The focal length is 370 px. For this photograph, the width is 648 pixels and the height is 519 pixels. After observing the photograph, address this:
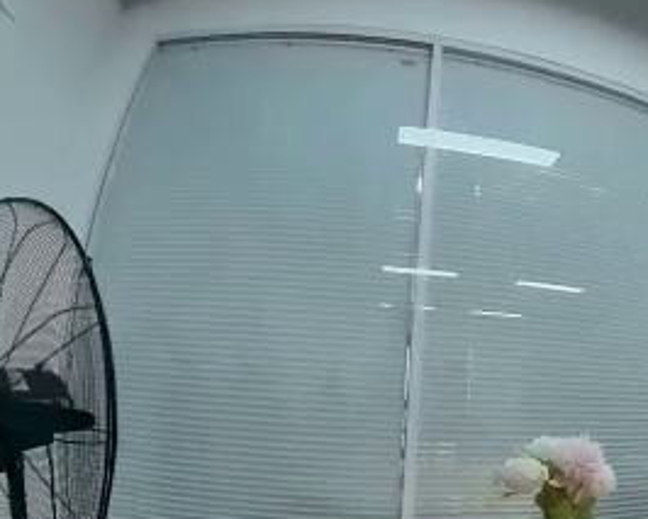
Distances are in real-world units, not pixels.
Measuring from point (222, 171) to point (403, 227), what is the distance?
611 mm

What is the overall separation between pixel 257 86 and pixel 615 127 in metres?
1.352

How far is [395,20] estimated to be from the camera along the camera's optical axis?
1.414m

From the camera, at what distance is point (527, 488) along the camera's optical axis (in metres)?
0.325

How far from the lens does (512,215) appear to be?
3.574ft

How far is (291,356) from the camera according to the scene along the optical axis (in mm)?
1038

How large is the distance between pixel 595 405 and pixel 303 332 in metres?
0.928

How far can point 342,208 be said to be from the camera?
3.835 feet

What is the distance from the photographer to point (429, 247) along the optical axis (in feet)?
3.558

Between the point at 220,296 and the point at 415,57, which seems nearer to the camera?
the point at 220,296

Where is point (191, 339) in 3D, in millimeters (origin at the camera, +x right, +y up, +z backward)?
(-396, -221, -1098)

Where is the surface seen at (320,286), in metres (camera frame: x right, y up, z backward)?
(-0.012, -0.076, -1.095)

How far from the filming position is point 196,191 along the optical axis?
1259 mm

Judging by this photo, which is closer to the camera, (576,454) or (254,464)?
(576,454)

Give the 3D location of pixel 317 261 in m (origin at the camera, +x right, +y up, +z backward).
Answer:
(-0.018, -0.007, -1.121)

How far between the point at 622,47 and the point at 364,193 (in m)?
1.464

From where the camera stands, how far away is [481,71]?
1.304 m

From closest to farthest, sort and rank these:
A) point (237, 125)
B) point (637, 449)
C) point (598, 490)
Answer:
point (598, 490) < point (637, 449) < point (237, 125)

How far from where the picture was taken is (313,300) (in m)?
1.083

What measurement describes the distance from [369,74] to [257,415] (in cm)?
120.2

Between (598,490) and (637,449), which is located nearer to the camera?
(598,490)

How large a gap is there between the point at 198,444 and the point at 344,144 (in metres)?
1.017

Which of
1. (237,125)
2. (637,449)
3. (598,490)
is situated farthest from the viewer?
(237,125)
